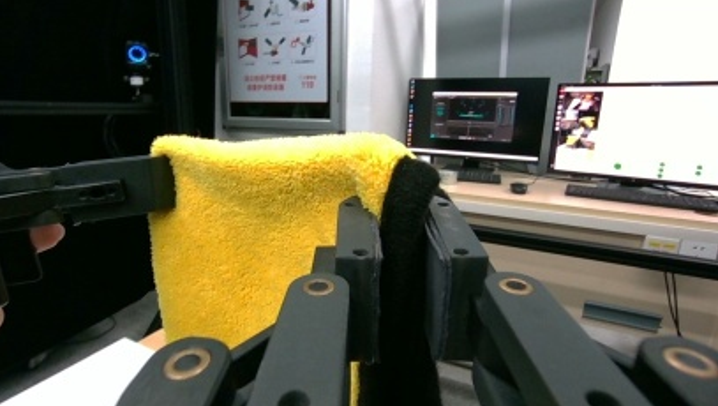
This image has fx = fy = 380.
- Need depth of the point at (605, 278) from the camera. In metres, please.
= 1.25
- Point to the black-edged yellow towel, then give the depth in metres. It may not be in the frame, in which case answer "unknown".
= (270, 228), 0.16 m
